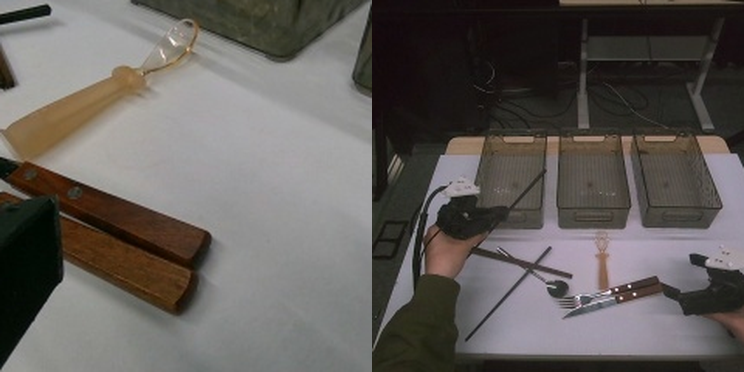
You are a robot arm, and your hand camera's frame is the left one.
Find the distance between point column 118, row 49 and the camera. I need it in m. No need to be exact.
Looks like 0.25 m.
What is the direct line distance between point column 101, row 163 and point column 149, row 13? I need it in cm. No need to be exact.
They're about 15 cm apart.
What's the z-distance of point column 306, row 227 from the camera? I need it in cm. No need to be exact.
Around 15 cm.
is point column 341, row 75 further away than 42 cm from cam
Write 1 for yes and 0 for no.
0
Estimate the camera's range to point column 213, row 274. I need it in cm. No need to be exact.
That's 14 cm.
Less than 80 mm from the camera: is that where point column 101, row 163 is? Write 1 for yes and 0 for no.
0
